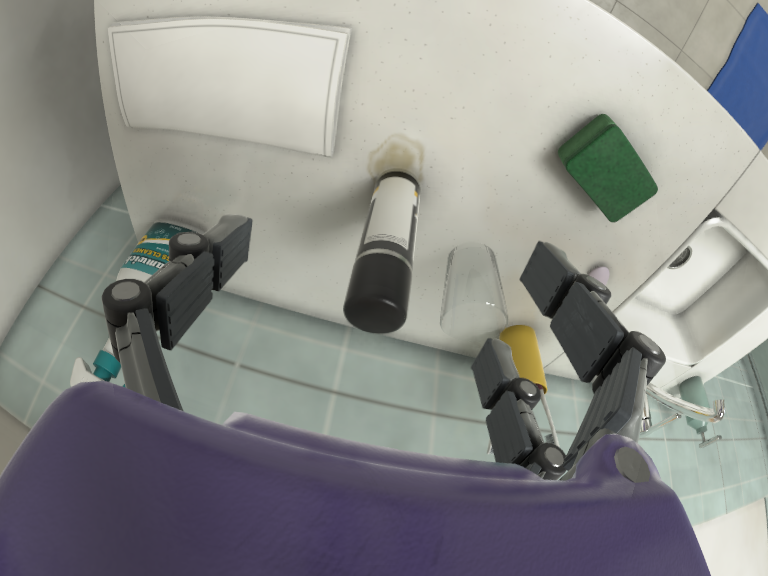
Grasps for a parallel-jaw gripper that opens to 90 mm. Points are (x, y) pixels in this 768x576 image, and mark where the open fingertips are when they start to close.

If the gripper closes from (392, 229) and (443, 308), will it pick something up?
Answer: No

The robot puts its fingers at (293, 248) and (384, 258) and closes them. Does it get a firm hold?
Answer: No

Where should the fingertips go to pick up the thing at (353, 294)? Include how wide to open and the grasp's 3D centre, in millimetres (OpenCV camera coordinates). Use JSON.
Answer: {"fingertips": [[336, 276], [423, 292]], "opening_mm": 67, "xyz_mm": [-3, -3, 265]}

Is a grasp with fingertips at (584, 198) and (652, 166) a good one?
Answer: Yes

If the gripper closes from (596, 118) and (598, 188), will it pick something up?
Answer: No

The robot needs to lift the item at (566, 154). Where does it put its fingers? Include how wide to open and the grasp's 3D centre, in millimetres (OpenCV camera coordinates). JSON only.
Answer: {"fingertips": [[574, 190], [638, 140]], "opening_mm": 86, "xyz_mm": [217, -119, 282]}

